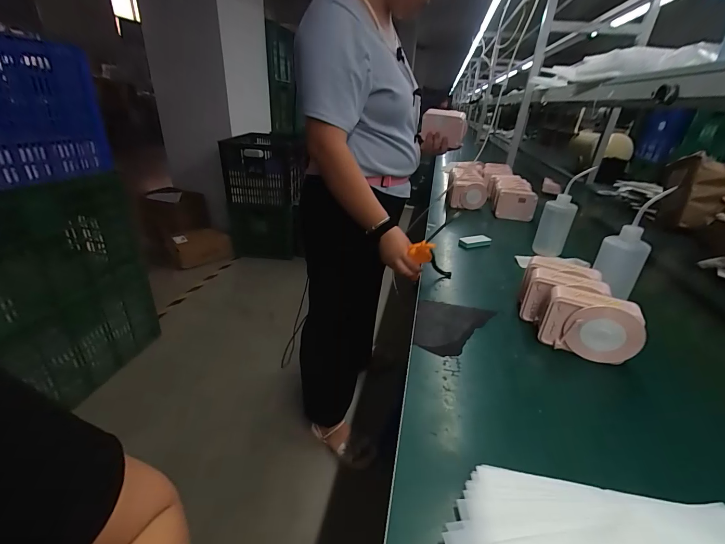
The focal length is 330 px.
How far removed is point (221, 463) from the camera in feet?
3.397

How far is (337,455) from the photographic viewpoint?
1091 mm

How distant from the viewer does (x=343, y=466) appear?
105.4 cm

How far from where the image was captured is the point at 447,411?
432mm

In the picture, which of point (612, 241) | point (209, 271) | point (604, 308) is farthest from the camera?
point (209, 271)

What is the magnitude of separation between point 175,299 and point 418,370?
1.764 metres

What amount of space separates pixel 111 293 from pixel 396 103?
1.304 m

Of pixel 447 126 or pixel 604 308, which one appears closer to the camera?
pixel 604 308

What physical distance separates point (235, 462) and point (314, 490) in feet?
0.890

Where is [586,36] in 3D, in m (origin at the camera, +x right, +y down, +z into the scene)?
(1.433, -1.506, 2.096)

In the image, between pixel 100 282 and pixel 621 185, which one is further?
pixel 621 185

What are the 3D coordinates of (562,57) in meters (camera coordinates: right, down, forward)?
(1.330, -1.427, 2.178)

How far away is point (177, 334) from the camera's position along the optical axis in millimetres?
1650

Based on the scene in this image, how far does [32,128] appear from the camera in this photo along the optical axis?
96.6 cm

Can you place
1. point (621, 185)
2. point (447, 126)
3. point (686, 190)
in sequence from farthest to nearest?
point (621, 185)
point (686, 190)
point (447, 126)

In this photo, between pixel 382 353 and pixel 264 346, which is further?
pixel 264 346

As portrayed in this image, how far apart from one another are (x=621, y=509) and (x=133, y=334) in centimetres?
164.9

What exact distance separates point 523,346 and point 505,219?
0.715 meters

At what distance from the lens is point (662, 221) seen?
117.7cm

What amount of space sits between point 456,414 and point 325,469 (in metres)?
0.803

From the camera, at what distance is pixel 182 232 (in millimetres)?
2236

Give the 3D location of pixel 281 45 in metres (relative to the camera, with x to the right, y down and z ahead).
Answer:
(-0.518, -1.442, 2.086)

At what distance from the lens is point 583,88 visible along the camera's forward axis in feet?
3.704
